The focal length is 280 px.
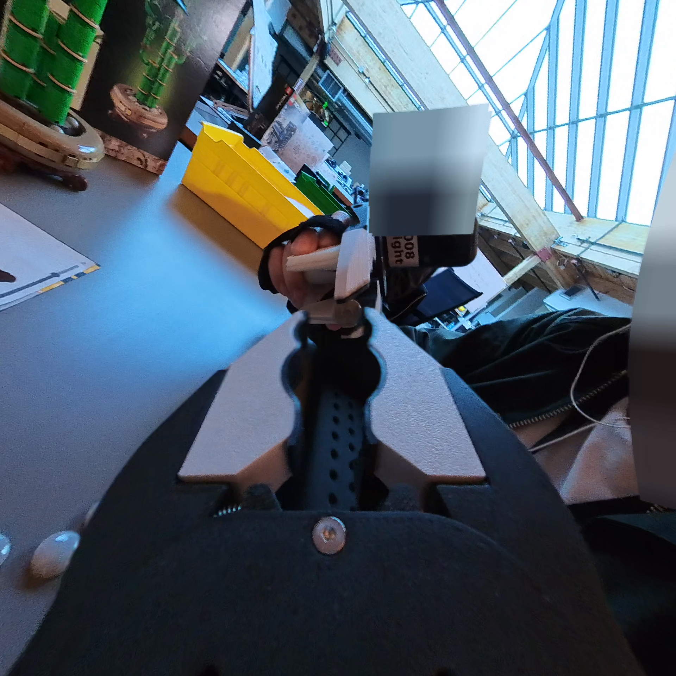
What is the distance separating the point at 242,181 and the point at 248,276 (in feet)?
0.584

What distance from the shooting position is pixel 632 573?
0.630ft

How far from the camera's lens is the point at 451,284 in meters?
1.363

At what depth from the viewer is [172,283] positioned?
0.294 meters

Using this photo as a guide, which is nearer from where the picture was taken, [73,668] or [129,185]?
[73,668]

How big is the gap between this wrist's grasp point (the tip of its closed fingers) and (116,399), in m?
0.155

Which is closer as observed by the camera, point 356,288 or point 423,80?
point 356,288

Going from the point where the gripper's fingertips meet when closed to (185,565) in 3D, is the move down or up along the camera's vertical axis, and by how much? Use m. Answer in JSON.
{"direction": "down", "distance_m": 0.052}

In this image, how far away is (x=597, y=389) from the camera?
283mm

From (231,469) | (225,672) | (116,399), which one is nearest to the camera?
(225,672)

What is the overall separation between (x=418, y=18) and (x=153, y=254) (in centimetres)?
739.3

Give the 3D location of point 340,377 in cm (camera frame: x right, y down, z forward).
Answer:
(0.3, 5.2, 37.0)

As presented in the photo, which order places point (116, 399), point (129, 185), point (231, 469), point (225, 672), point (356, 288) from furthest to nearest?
1. point (129, 185)
2. point (116, 399)
3. point (356, 288)
4. point (231, 469)
5. point (225, 672)

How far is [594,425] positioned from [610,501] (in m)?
0.073

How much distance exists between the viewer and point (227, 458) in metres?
0.067

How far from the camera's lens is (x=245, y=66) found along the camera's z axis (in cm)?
420.8

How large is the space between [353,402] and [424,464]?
0.290m

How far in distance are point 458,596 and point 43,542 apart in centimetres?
17.1

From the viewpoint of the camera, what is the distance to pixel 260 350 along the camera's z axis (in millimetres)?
103

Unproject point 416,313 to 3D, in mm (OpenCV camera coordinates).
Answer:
(368, -116, 1331)

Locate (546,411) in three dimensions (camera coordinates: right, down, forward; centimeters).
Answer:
(21.9, 7.7, 29.8)

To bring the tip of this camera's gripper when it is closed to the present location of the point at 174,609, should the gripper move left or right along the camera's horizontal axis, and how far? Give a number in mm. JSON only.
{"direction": "left", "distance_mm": 24}

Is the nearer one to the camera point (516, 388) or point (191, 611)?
point (191, 611)

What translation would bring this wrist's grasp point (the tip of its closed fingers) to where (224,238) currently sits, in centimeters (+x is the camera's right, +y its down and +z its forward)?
(-18.2, -14.7, 30.5)

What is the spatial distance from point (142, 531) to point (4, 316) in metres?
0.204

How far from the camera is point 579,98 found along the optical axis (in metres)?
4.762

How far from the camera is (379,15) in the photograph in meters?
4.370
